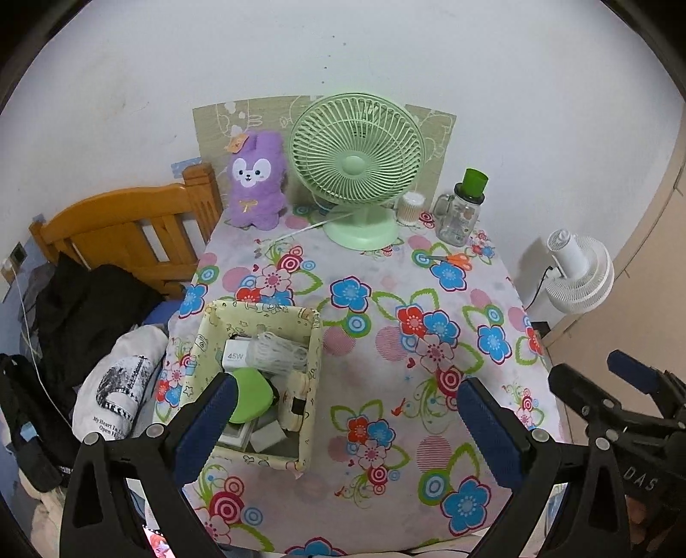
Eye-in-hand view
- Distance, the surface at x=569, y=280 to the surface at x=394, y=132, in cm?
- 75.3 cm
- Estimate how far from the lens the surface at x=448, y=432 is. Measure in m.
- 0.340 m
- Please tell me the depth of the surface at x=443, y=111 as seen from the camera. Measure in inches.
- 17.9 in
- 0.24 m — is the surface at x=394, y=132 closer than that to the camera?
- no
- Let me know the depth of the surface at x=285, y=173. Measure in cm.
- 52.4 cm
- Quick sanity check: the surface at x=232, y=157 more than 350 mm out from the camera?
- yes
